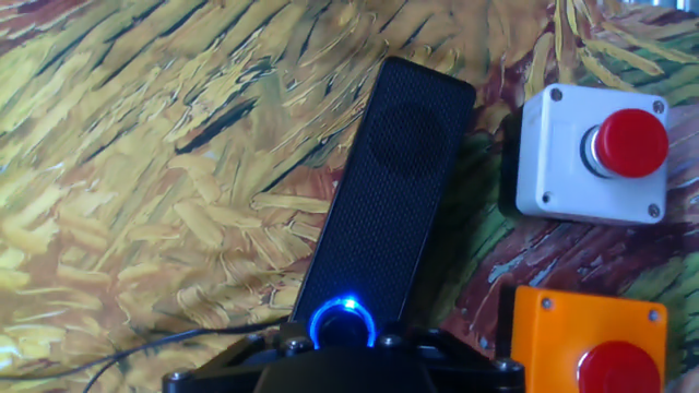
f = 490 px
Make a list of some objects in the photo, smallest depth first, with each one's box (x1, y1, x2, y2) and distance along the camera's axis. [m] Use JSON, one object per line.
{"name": "white box with red button", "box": [516, 84, 668, 224], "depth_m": 0.260}
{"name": "orange box with red button", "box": [511, 287, 667, 393], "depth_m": 0.261}
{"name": "black speaker", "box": [292, 58, 475, 346], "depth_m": 0.279}

